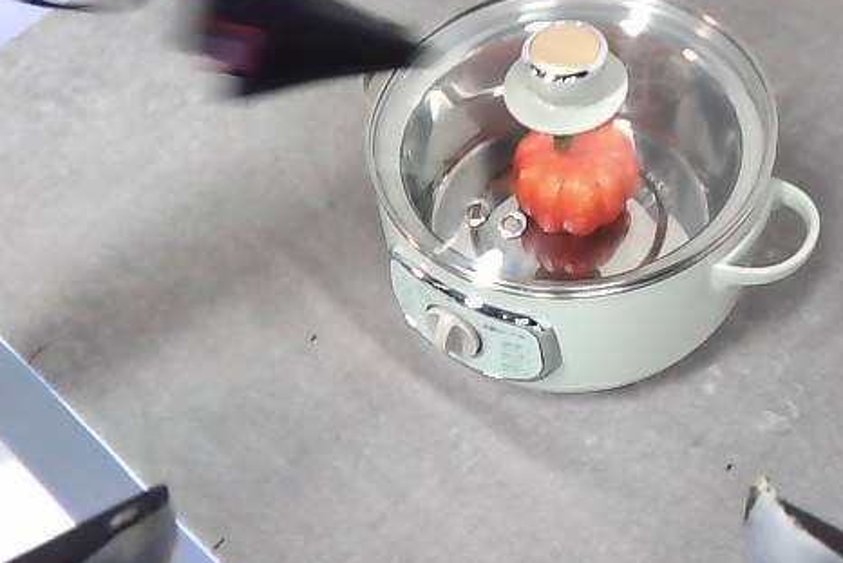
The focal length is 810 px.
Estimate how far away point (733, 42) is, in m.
0.49
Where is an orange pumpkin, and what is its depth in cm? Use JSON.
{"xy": [579, 181], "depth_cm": 50.3}
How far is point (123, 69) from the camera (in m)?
0.76
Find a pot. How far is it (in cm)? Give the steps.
Position in the image: (612, 335)
Edge pixels: (389, 260), (774, 107)
Size in pixels = sqrt((774 - 389)^2 + (260 - 107)^2) = 414 px
Real size ≈ 23.9 cm
Depth = focal length * real size / size in pixels = 810 * 23.9 / 414 = 46.8 cm
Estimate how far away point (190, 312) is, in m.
0.62
